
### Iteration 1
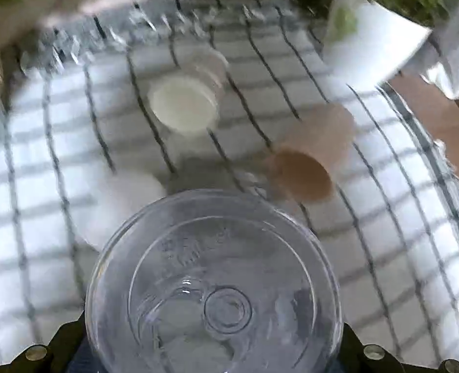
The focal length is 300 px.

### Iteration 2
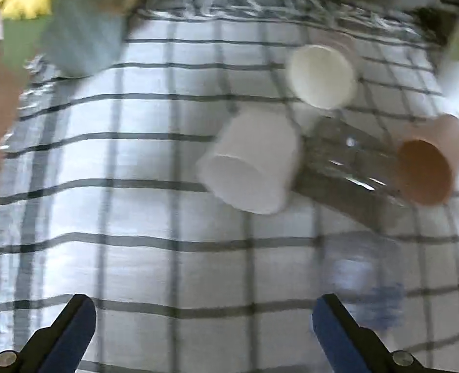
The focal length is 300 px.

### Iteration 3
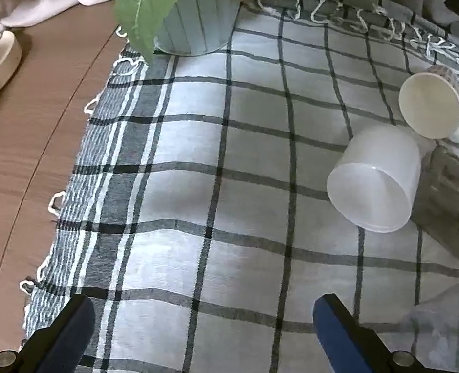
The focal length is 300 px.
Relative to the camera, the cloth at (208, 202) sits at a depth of 230 mm.
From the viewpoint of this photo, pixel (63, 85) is 299 mm away.
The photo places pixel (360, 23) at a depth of 357 mm.
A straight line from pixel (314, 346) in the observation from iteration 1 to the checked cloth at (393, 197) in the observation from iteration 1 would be 327 mm long.
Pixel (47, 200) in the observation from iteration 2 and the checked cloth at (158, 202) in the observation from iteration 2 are 108 mm apart.
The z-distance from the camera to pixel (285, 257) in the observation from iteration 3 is 213 mm.
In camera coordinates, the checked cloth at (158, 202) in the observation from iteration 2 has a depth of 249 mm.
